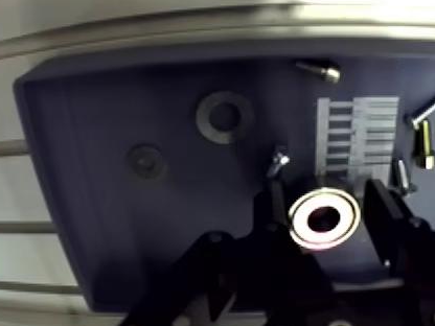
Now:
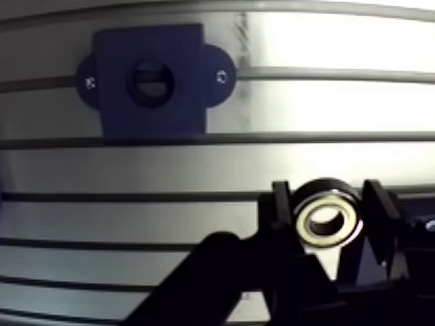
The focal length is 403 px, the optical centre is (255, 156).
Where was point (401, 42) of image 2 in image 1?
out of view
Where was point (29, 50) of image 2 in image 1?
out of view
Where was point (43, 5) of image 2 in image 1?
out of view
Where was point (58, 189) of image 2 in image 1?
out of view
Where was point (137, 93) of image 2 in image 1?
out of view
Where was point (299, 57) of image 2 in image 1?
out of view
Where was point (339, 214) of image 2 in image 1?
moved
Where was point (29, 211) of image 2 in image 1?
out of view
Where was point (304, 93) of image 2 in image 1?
out of view
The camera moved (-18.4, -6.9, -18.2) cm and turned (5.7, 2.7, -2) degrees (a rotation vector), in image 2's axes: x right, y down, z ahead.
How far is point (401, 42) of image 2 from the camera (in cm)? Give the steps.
In image 1: out of view, so can't triangulate
Estimated depth ≈ 28.4 cm
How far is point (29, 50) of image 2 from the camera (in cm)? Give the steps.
In image 1: out of view, so can't triangulate
Estimated depth ≈ 26.7 cm
